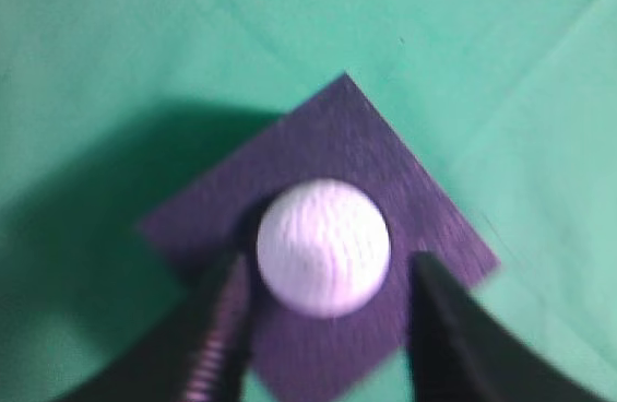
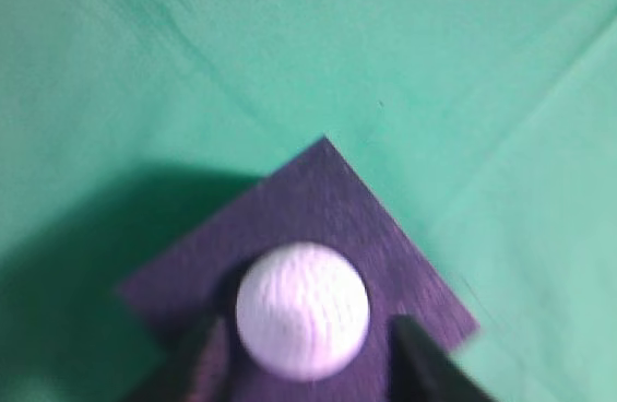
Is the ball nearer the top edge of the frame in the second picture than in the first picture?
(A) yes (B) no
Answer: B
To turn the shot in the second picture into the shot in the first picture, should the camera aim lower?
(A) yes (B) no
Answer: A
